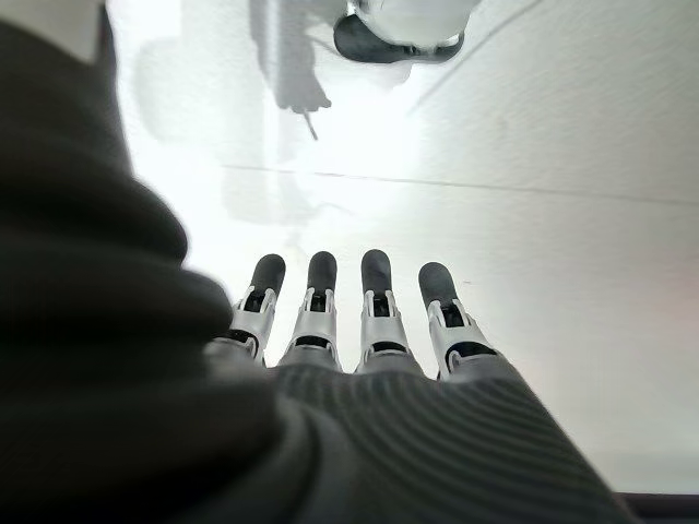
point (x=560, y=307) camera range - 60.2cm
camera range to the floor near (x=569, y=165) - 49.9cm
point (x=684, y=163) range from camera - 51.2cm
camera depth of point (x=606, y=31) - 42.9cm
point (x=507, y=168) depth estimate - 50.8cm
Euclidean distance the floor near (x=569, y=165) to point (x=262, y=68) - 48.7cm
point (x=262, y=68) camera depth - 47.6cm
point (x=573, y=259) camera depth - 56.3cm
